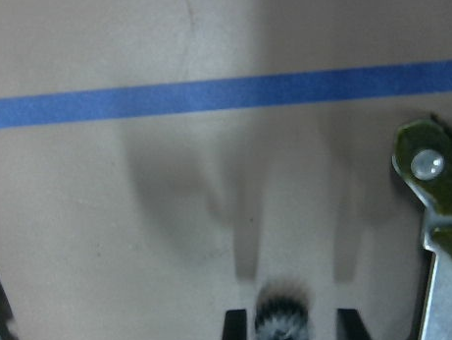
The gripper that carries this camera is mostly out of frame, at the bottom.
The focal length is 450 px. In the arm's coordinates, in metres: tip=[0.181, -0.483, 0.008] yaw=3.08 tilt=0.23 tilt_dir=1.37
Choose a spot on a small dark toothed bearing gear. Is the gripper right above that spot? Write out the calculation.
Small dark toothed bearing gear: at (282, 333)
Where the gripper would land: (289, 309)
Error right in the image: about -0.003 m
Error up in the image: about -0.008 m
Image right, in the arm's axes = (cos(yaw), sin(yaw)) = (cos(3.08), sin(3.08)) = (-0.998, 0.062)
Image up, in the arm's axes = (-sin(yaw), cos(yaw)) = (-0.062, -0.998)
Move = error right * image right + error up * image up = -0.003 * (-0.998, 0.062) + (-0.008) * (-0.062, -0.998) = (0.003, 0.008) m
Target = tip + move = (0.181, -0.483) + (0.003, 0.008) = (0.184, -0.475) m
Length of the move = sqrt(0.003^2 + 0.008^2) = 0.009 m
Lined up (within 0.02 m)? 0.009 < 0.02, so yes
